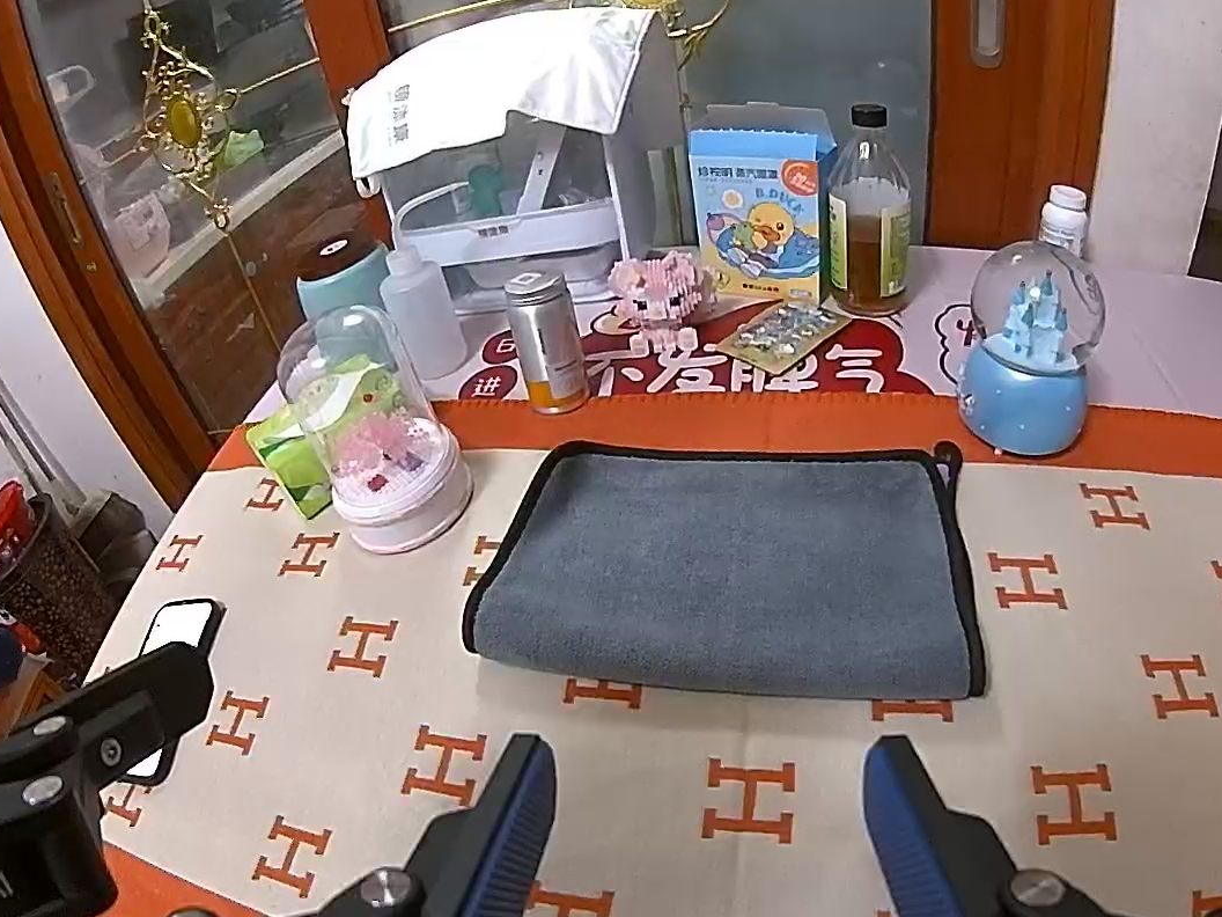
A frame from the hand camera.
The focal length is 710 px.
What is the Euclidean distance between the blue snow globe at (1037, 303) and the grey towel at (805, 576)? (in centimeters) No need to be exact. 25cm
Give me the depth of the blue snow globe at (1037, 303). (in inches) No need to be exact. 17in
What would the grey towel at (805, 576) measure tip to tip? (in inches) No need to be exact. 12in
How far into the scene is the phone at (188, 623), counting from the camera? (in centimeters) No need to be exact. 45cm
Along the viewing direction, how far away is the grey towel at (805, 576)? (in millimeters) 426mm
